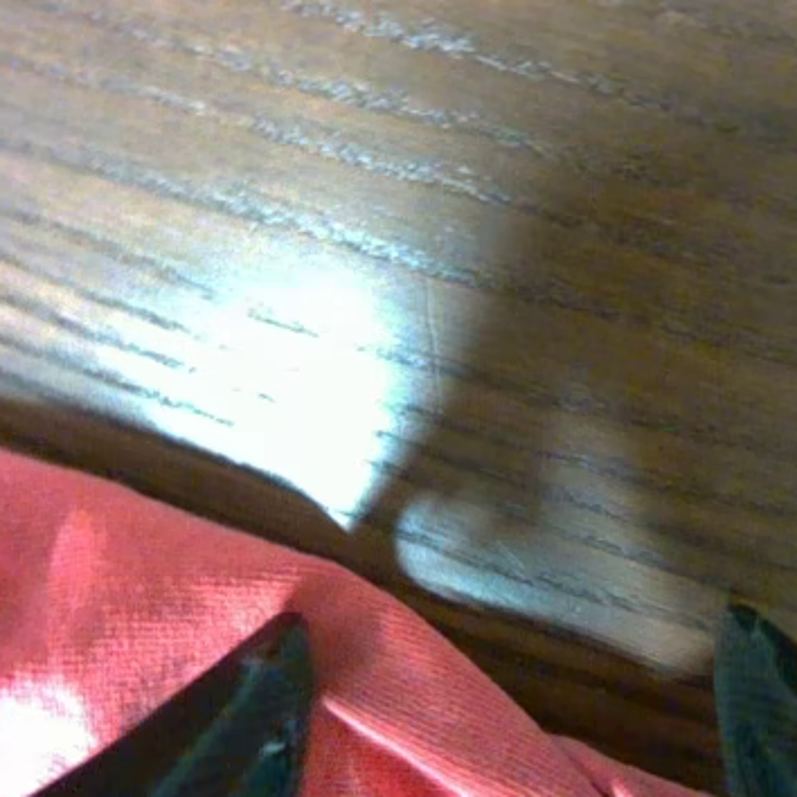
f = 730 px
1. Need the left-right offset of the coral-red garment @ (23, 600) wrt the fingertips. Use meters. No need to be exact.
left: 0.06 m
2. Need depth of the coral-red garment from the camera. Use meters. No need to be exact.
0.10 m
